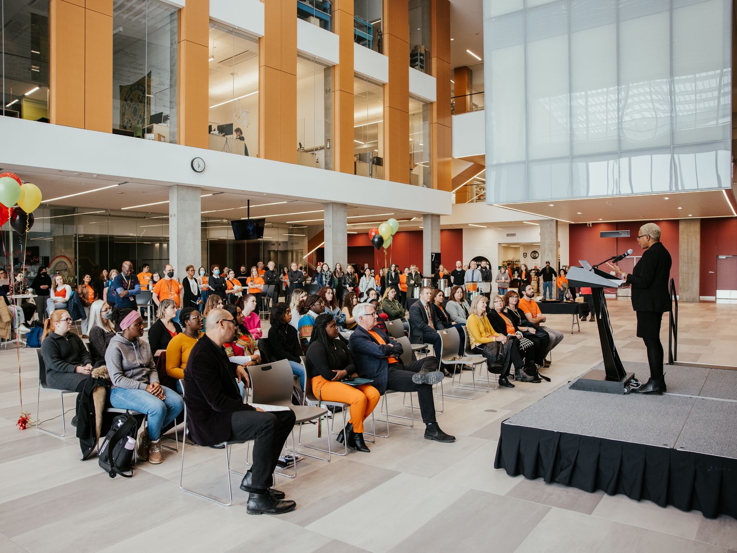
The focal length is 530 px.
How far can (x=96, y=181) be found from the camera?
1303 cm

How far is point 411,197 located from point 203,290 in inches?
397

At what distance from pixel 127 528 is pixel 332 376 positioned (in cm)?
206

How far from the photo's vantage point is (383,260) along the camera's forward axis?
115 feet

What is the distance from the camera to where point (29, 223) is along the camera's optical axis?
36.1 feet

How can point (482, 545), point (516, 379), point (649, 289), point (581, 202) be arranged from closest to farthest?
point (482, 545) < point (649, 289) < point (516, 379) < point (581, 202)

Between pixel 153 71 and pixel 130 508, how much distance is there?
12.5 m

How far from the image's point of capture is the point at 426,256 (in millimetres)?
22759

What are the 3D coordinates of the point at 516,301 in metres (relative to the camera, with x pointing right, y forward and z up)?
(2.36, 8.51, -0.39)

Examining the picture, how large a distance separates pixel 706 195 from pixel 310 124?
11953 millimetres

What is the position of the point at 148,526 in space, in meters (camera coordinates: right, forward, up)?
(-1.43, 3.40, -1.63)

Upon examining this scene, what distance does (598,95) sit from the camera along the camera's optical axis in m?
14.4

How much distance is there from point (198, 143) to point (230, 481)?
456 inches

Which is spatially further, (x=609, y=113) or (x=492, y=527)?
(x=609, y=113)

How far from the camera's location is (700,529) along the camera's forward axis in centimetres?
342

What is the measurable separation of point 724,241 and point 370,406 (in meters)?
24.3

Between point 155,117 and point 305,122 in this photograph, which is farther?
point 305,122

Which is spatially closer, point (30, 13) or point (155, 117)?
point (30, 13)

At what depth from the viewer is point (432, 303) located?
8.52 meters

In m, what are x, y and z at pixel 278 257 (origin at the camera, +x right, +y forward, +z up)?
(-4.65, 27.15, 0.97)

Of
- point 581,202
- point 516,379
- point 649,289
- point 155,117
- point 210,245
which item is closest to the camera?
point 649,289

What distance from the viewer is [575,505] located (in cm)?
377

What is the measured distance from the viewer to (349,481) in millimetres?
4185
